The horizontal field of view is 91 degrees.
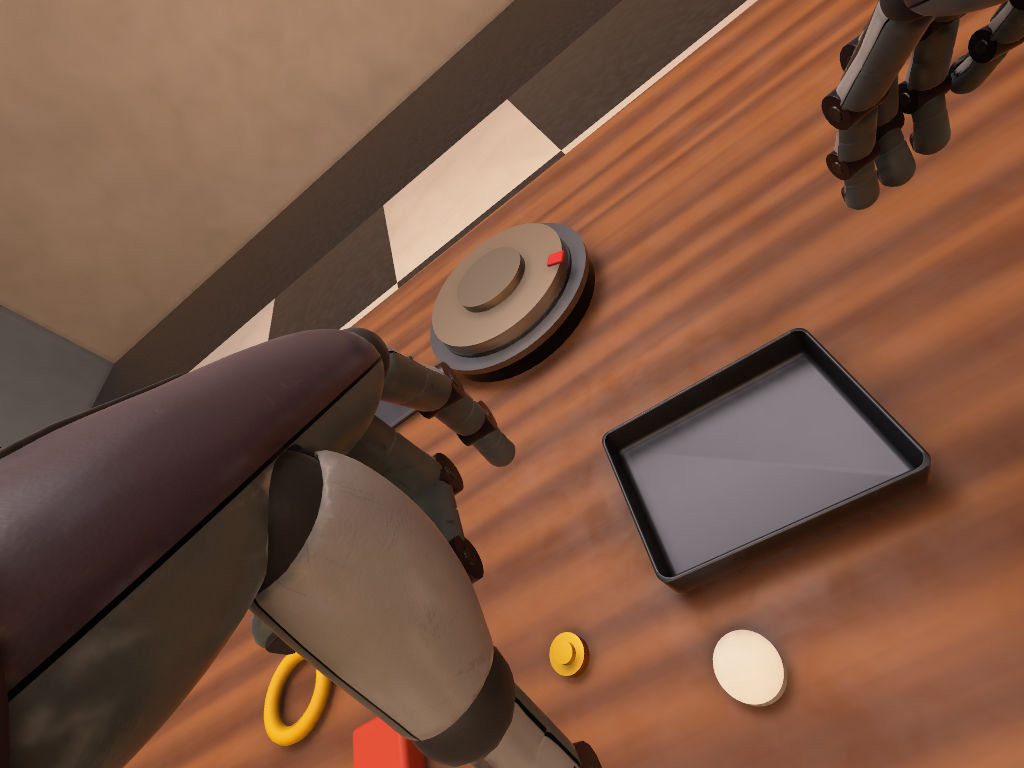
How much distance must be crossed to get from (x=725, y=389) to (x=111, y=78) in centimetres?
532.2

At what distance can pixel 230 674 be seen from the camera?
52.4cm

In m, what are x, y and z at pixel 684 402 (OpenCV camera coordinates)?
(0.128, 0.014, 0.376)

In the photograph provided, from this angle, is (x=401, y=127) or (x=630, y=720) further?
(x=401, y=127)

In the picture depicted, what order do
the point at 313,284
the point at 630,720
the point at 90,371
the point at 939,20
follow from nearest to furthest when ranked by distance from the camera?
the point at 939,20, the point at 630,720, the point at 313,284, the point at 90,371

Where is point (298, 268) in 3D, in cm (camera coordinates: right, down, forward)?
(-152.3, -82.4, 360.6)

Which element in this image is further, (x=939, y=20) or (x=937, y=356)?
(x=937, y=356)

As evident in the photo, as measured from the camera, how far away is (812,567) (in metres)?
0.292

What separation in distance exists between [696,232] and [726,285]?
83mm

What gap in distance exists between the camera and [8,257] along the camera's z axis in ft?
14.713

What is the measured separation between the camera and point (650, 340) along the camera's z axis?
0.450 metres

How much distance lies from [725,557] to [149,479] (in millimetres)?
300

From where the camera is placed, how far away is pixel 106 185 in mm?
4324

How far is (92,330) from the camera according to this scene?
5.088 meters

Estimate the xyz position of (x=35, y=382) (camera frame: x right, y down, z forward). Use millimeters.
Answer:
(-4305, -14, 4567)

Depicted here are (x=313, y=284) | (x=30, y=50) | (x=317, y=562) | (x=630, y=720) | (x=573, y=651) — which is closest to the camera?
(x=317, y=562)

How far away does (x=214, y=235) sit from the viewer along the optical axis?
15.760 ft

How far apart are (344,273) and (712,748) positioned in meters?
3.055

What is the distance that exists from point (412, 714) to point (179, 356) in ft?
15.899

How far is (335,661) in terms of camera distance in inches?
3.16

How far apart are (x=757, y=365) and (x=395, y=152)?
398.2 centimetres

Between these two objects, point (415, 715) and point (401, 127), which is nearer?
point (415, 715)

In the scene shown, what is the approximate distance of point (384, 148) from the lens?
401.6cm
